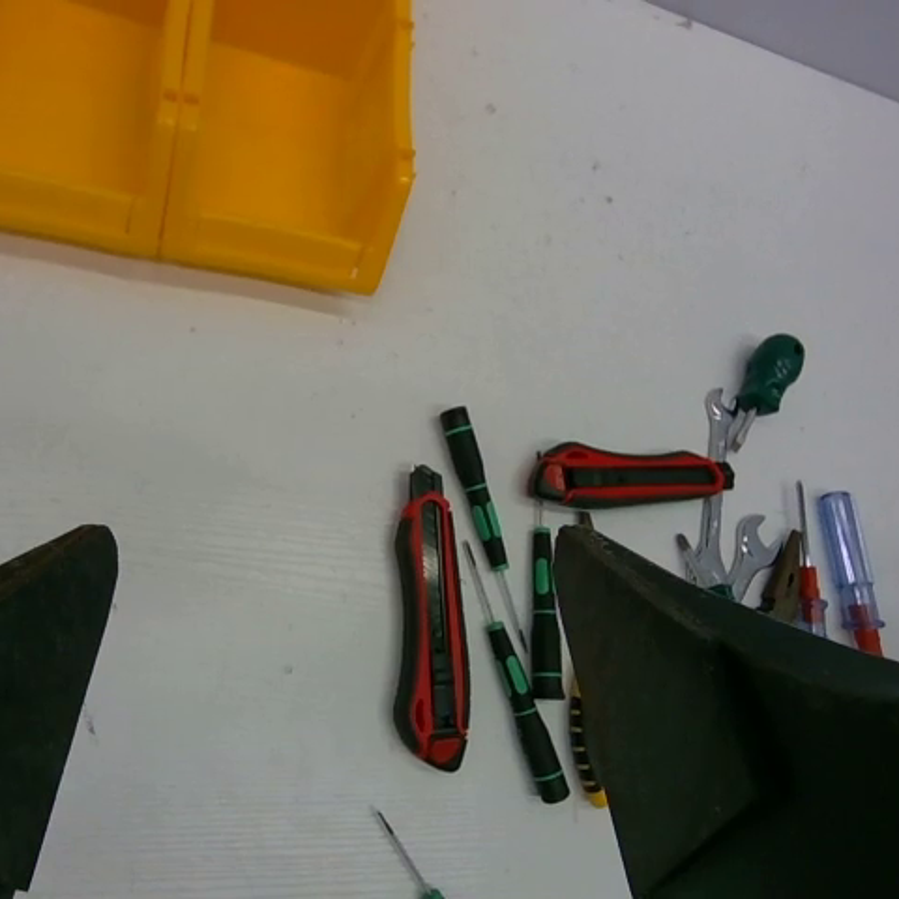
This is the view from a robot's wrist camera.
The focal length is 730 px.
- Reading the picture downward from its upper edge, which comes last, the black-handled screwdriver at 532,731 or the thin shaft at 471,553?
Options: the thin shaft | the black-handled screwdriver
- the black-handled screwdriver
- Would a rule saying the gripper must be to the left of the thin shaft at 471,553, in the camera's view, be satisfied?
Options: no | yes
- yes
